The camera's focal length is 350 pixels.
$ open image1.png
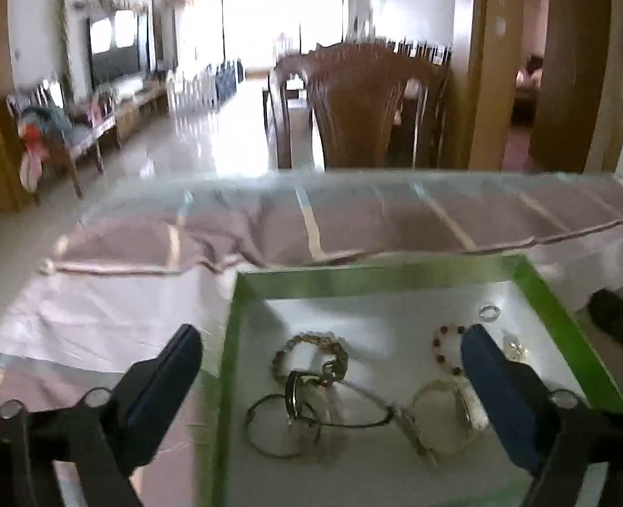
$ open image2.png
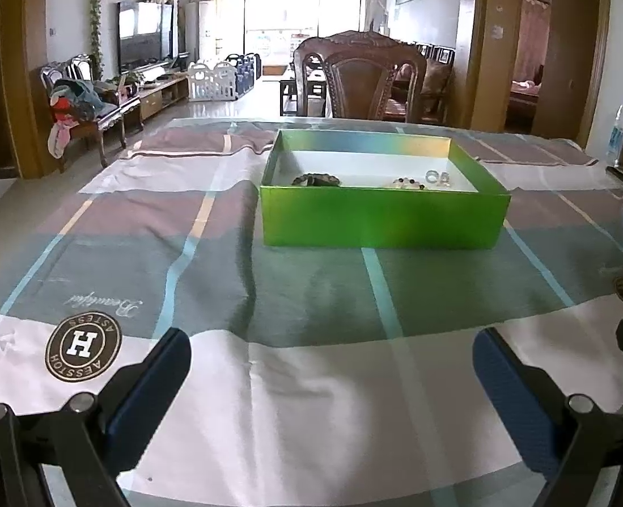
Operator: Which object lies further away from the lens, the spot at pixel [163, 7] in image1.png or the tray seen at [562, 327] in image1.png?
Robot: spot at pixel [163, 7] in image1.png
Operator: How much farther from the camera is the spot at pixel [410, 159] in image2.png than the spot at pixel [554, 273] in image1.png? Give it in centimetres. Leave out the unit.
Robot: 15
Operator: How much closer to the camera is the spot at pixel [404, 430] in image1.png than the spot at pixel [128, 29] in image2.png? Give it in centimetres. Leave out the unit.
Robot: 302
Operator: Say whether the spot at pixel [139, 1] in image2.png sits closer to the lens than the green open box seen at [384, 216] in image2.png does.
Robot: No.
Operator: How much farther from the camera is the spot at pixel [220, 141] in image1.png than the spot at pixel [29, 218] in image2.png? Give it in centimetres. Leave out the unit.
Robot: 135
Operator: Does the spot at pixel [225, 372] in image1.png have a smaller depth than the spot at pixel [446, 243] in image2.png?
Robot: Yes.
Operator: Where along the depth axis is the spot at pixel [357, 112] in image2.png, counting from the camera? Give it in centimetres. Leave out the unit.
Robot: 109
